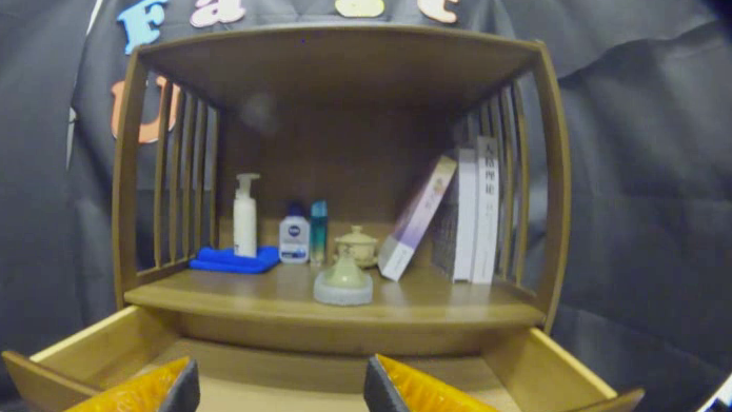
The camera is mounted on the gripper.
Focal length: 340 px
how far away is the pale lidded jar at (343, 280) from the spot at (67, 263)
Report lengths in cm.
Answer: about 104.9cm
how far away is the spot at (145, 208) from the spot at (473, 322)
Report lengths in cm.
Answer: about 102.0cm
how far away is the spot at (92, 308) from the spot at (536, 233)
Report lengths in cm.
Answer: about 157.0cm
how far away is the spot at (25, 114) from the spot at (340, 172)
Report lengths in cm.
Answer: about 103.0cm
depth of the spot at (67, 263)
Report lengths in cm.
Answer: about 79.9cm
